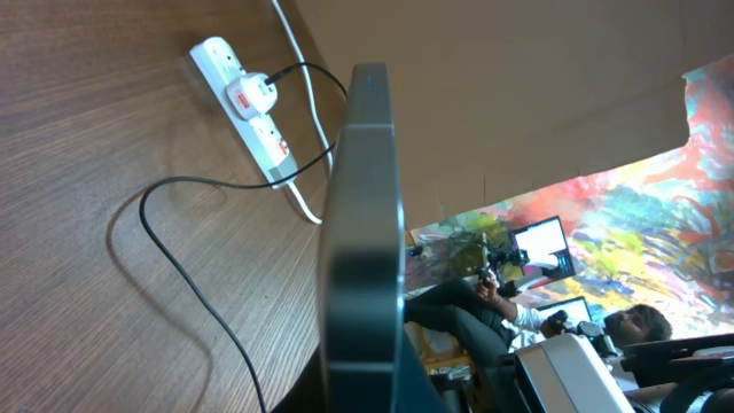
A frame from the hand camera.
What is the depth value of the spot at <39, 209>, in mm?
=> 261
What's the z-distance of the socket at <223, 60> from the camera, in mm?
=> 464
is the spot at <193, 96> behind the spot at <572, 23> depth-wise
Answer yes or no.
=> No
